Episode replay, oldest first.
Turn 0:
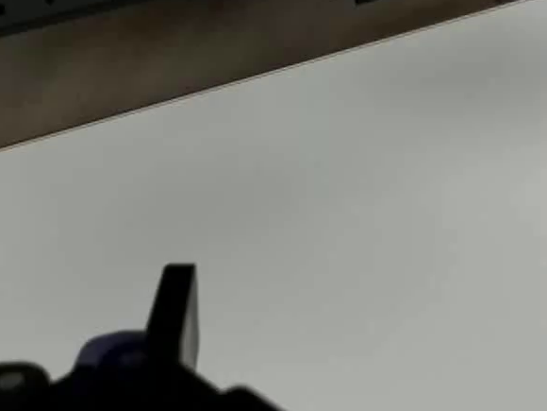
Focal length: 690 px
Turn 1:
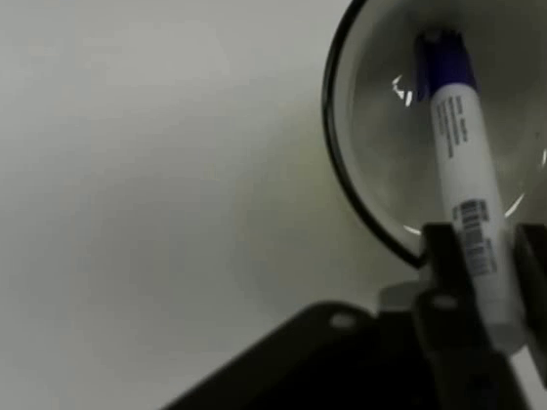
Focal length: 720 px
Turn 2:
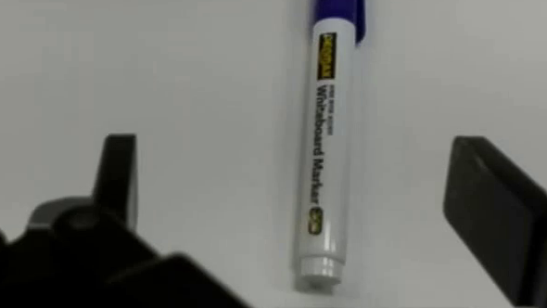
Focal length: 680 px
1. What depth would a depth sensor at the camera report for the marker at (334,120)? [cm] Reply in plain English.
Approximately 24.8 centimetres.
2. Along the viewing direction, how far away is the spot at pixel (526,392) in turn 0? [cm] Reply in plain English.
I'd estimate 62.2 centimetres.
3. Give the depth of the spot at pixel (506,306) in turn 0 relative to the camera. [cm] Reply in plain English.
It's 59.8 centimetres away.
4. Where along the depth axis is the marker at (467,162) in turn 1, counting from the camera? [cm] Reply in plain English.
That's 18.0 centimetres.
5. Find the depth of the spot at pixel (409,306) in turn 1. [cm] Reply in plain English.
13.9 centimetres.
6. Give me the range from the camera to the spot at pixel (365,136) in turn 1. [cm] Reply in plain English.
24.7 centimetres from the camera.
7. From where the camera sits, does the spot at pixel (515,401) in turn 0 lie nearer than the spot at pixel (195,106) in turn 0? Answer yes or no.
No
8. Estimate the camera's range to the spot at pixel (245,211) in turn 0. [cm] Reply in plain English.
The spot at pixel (245,211) in turn 0 sits about 55.0 centimetres away.
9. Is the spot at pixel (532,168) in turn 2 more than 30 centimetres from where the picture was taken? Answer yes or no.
No
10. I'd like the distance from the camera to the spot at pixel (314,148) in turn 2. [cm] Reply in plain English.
Estimated at 24.3 centimetres.
